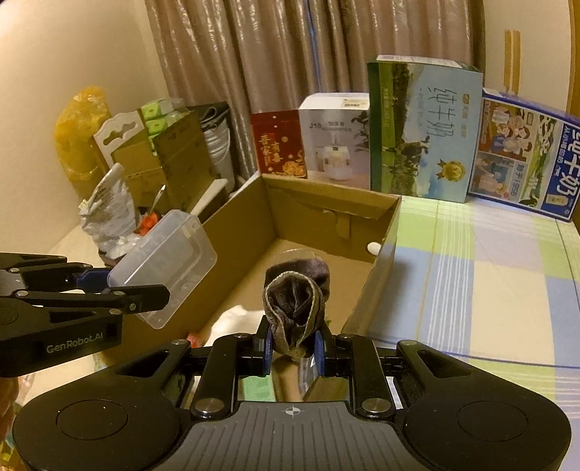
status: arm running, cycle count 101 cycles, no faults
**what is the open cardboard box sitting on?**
the table

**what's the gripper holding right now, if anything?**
it looks like it's holding a dark brown, crumpled, soft item between its fingers.

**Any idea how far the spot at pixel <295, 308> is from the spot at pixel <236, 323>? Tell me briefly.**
Looks like 22.3 centimeters.

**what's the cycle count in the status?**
101 cycles

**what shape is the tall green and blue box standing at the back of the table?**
rectangular

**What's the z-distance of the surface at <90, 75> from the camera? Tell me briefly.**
Around 114.5 centimeters.

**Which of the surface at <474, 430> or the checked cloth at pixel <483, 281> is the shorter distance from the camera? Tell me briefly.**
Going with the surface at <474, 430>.

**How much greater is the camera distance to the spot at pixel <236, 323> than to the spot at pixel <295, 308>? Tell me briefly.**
Close to 20.1 centimeters.

